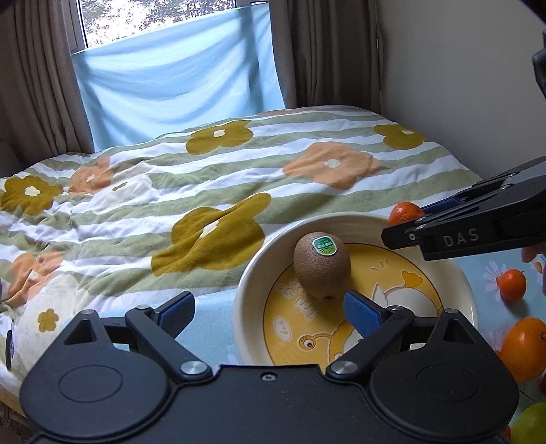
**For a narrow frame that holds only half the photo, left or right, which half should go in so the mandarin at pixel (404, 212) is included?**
Right.

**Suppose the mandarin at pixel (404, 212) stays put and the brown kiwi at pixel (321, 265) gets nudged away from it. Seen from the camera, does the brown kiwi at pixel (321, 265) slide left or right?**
Left.

